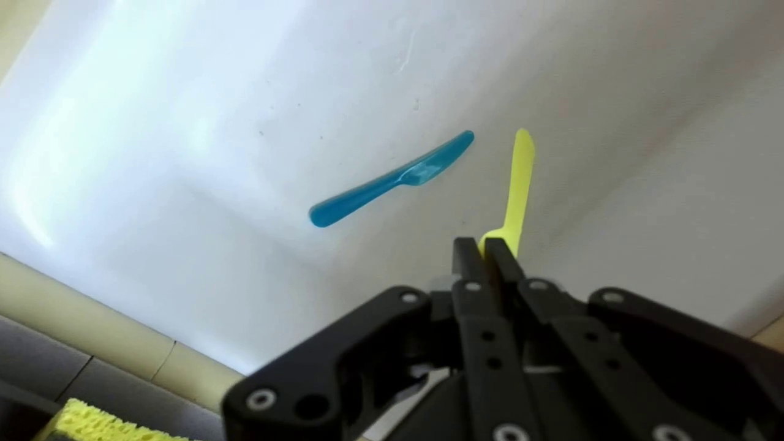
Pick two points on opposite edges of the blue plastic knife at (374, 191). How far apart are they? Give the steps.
Real size: about 16.9 cm
Edge pixels: (312, 222), (470, 144)
Apparent size = sqrt((470 - 312)^2 + (222 - 144)^2) = 176 px
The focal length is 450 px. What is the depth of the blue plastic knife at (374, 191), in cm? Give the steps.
Depth = focal length * real size / apparent size = 450 * 16.9 / 176 = 43.2 cm
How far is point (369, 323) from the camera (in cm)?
10.9
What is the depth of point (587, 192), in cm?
46.6
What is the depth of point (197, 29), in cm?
34.3
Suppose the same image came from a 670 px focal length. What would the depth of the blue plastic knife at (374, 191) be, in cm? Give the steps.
Depth = focal length * real size / apparent size = 670 * 16.9 / 176 = 64.3 cm
